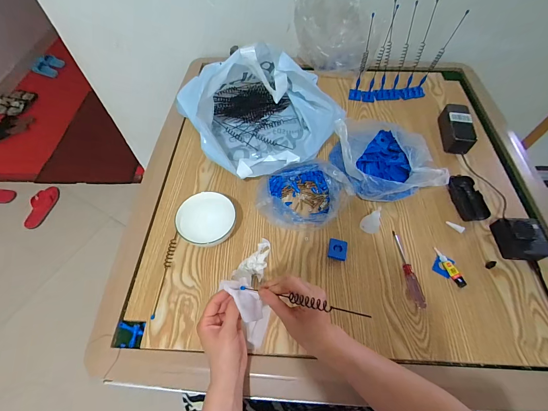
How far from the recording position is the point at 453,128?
0.66 m

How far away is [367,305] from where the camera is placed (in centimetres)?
49.1

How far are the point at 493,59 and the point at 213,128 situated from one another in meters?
1.27

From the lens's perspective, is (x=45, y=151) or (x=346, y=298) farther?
(x=45, y=151)

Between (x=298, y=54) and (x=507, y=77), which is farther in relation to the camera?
(x=507, y=77)

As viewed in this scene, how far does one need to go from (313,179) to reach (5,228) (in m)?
1.77

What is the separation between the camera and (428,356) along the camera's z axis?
1.483 feet

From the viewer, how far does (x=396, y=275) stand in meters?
0.52

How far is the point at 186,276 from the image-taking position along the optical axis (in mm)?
519

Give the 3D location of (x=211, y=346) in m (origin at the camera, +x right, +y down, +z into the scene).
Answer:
(-0.084, 0.188, 0.364)

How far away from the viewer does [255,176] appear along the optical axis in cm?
59.0

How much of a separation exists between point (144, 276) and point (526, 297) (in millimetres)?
712

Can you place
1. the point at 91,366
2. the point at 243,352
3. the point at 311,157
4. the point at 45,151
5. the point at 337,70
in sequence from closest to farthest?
the point at 243,352 < the point at 91,366 < the point at 311,157 < the point at 337,70 < the point at 45,151

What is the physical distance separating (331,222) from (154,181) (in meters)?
0.42

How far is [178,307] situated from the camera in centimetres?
49.0

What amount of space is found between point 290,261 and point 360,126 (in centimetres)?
33.2

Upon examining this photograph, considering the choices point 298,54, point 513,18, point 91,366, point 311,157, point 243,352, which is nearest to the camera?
point 243,352

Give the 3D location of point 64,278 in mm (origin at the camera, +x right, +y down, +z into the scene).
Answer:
(-997, 346, 1295)

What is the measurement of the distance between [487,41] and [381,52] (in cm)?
86.4

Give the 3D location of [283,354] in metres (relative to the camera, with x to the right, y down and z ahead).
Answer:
(0.017, 0.251, 0.459)

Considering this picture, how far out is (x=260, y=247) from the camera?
546 mm

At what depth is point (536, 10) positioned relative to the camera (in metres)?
1.02

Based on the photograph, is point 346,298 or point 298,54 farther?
point 298,54
